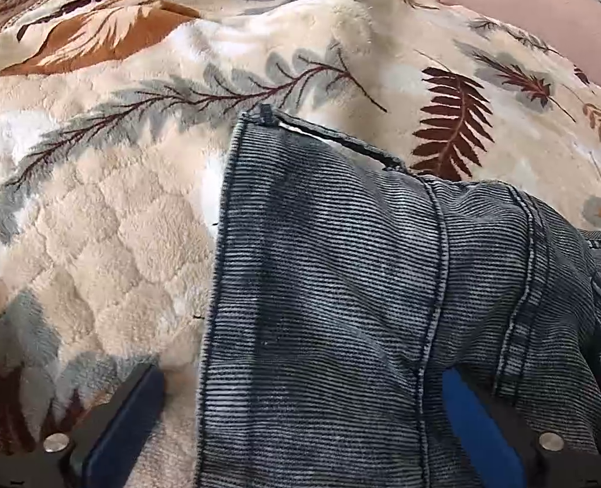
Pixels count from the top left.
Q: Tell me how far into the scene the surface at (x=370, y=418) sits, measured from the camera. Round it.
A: 3 inches
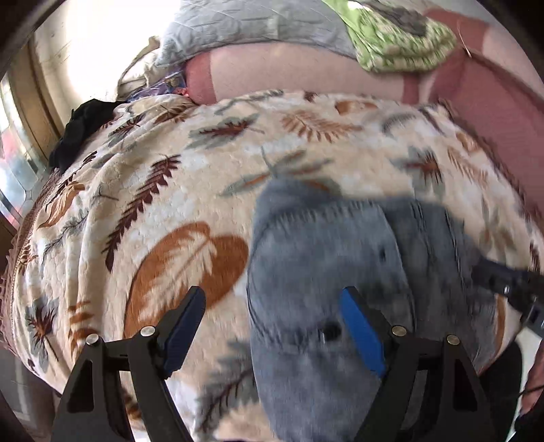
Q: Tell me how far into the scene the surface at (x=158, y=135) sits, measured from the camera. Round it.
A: 15 inches
